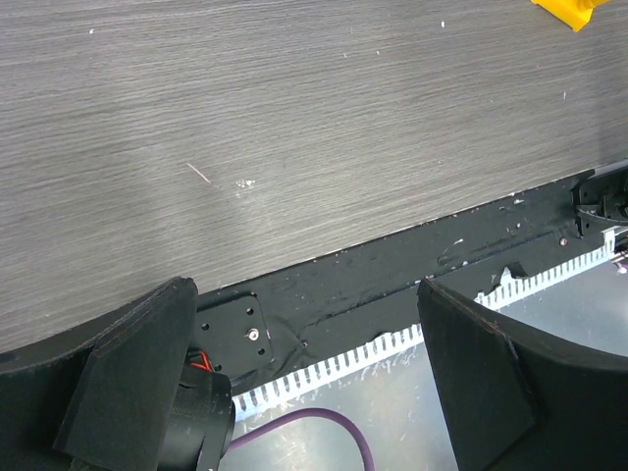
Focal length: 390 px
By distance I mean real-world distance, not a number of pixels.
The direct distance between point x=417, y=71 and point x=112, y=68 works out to 27.1 cm.
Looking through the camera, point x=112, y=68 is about 28.6 cm away.
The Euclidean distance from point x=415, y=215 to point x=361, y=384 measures 18.5 cm.
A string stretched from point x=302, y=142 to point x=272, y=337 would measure 18.1 cm.
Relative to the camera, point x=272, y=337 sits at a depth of 36.0 cm.
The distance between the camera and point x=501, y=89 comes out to 41.6 cm.
